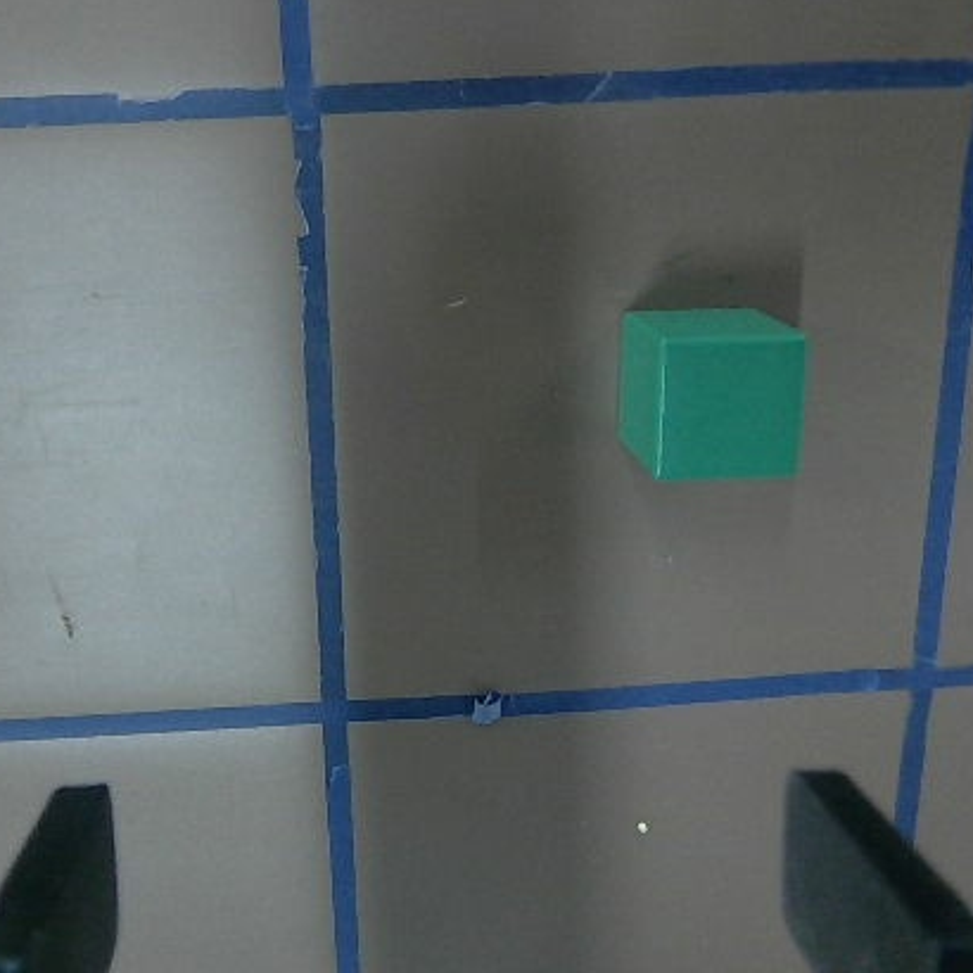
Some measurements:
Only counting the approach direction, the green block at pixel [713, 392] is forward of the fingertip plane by 8 inches.
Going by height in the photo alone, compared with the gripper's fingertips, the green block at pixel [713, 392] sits higher.
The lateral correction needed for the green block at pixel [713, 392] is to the right.
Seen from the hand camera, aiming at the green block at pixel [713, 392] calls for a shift up.
